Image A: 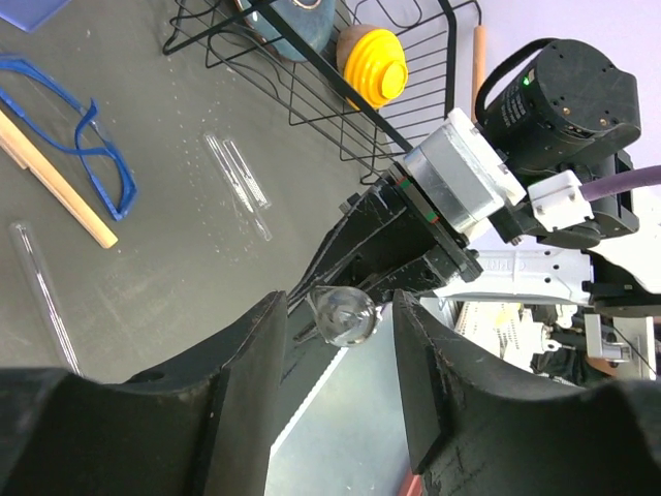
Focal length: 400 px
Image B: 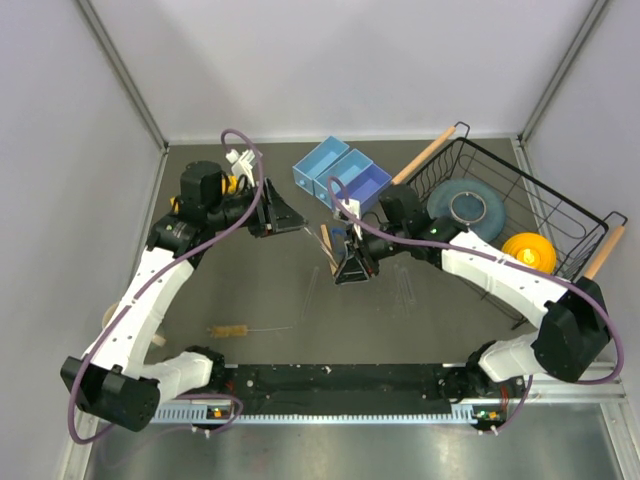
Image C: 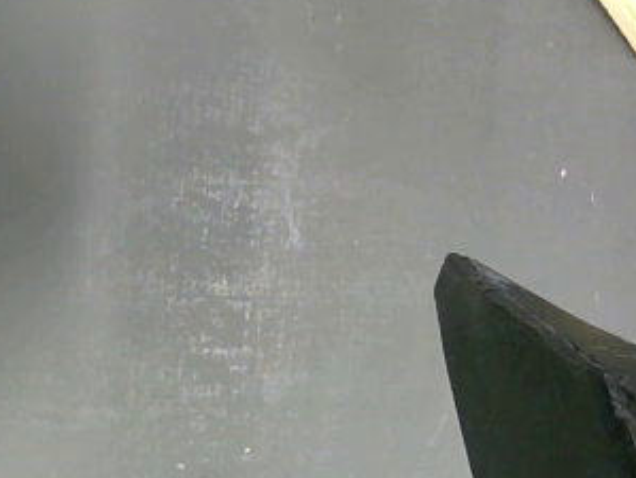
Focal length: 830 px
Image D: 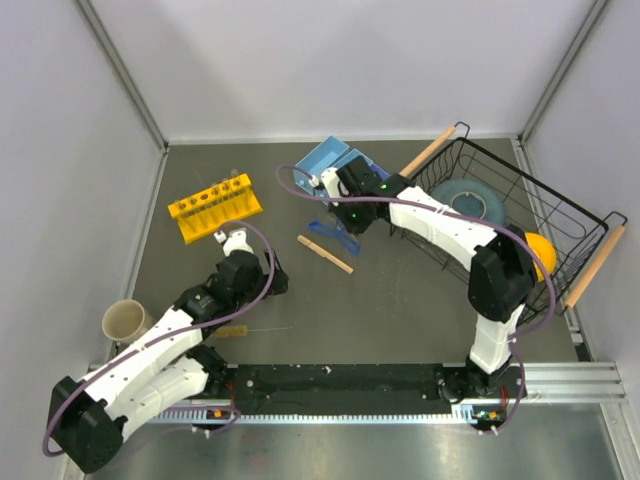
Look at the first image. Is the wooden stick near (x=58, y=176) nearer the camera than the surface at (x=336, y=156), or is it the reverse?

the wooden stick near (x=58, y=176)

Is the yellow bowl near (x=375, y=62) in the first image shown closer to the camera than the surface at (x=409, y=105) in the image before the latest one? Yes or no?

no

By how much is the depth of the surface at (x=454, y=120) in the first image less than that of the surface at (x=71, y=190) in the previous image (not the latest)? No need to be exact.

5 cm

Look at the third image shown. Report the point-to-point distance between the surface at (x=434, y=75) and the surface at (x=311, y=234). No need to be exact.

roughly 6 cm

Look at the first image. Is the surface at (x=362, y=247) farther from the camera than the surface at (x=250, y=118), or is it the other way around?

the surface at (x=250, y=118)

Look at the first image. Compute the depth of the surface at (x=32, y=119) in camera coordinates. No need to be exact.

roughly 32 cm

